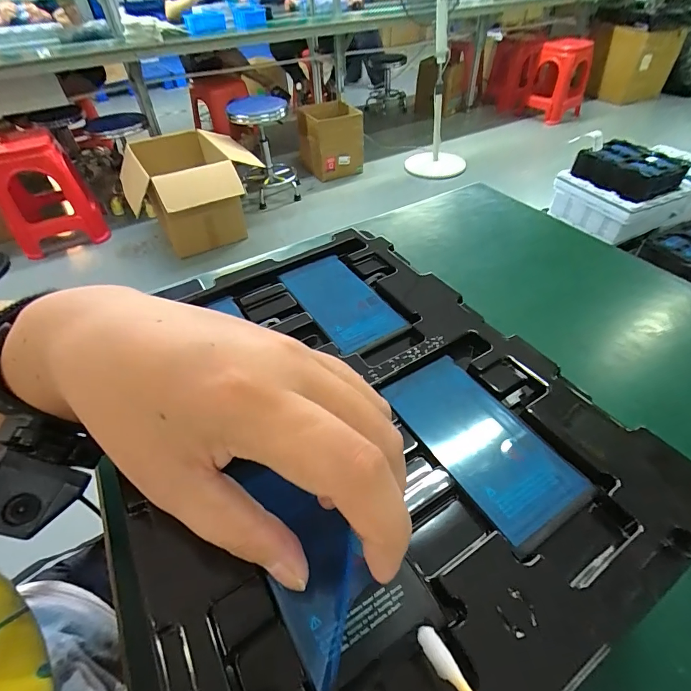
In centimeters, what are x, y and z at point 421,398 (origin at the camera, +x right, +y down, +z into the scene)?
(4.1, 2.8, 20.6)

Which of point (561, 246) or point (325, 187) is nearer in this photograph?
point (561, 246)

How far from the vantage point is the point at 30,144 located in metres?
1.738

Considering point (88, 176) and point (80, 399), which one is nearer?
point (80, 399)

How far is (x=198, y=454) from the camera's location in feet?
0.394

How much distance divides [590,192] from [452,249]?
3.964ft

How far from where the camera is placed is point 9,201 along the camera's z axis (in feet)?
5.956

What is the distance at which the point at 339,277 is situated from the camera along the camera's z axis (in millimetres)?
281

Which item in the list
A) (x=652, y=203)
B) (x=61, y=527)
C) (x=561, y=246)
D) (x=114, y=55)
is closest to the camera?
(x=61, y=527)

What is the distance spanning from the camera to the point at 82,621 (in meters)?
0.288

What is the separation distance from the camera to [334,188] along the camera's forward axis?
2.521m

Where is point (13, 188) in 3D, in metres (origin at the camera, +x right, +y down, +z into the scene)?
(-1.567, -0.742, 1.812)

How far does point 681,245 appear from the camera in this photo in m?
1.118

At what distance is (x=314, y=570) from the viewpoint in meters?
0.152

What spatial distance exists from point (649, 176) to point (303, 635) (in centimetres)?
168.9

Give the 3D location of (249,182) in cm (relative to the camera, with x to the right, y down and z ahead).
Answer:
(-57.2, -97.4, 229.7)

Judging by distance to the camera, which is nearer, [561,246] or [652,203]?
[561,246]

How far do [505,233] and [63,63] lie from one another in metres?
2.444

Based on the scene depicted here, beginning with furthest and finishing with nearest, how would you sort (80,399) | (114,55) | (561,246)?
(114,55)
(561,246)
(80,399)

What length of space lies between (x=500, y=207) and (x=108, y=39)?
214.9 centimetres

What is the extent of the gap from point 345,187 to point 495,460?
261.7cm

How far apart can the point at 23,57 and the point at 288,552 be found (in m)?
2.913

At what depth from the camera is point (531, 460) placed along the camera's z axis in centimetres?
17.7
